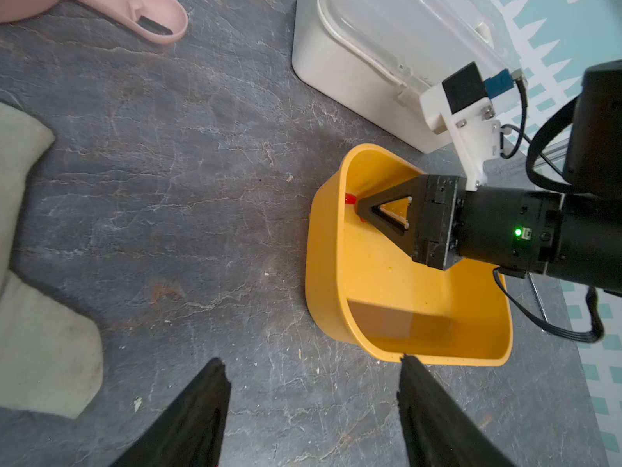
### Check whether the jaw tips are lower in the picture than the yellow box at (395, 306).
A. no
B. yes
B. yes

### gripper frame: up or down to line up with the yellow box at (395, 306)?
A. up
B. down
B. down

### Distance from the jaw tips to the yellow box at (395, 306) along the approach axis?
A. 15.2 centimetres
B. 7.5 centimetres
A. 15.2 centimetres

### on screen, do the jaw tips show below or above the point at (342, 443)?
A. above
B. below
A. above

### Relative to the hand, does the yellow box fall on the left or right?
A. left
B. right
B. right

